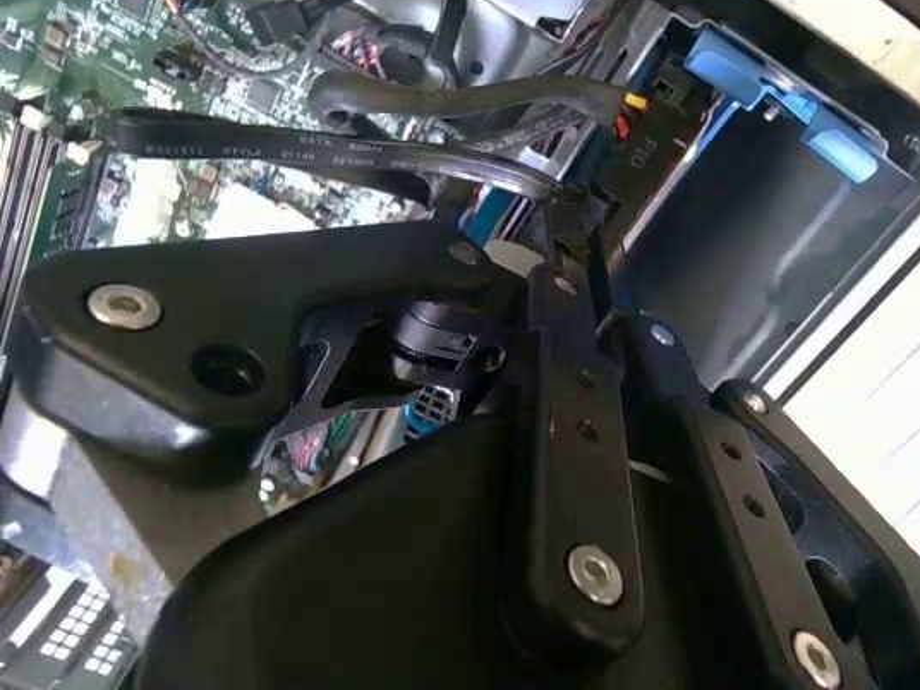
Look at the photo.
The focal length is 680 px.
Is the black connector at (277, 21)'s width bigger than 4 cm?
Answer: no
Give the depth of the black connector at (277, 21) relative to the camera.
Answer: The camera is separated from the black connector at (277, 21) by 24.5 cm.
